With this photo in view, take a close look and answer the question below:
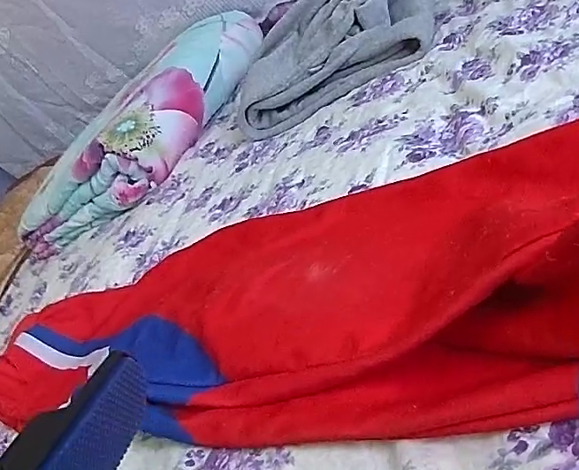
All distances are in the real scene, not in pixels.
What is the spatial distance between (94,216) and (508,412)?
754 millimetres

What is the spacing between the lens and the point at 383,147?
38.4cm

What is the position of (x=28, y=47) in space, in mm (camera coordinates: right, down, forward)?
(-623, -421, 1117)

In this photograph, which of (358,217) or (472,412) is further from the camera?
(358,217)

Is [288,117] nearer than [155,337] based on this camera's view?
No

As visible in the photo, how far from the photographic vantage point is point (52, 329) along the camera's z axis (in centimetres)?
48.8

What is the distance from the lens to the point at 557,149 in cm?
23.2

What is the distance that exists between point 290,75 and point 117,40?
640 mm

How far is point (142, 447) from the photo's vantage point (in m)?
0.284

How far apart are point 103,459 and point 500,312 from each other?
13.8 centimetres

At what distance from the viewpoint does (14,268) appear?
97.1 centimetres

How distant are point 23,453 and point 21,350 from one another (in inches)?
17.55

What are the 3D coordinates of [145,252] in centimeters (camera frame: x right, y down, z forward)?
(-15.6, 2.0, 57.5)

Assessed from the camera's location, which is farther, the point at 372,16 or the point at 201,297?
the point at 372,16

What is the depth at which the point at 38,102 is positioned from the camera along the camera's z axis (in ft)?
4.007

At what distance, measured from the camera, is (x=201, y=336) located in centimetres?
29.5

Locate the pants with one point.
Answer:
(450, 290)

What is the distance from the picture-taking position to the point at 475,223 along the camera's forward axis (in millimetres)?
231
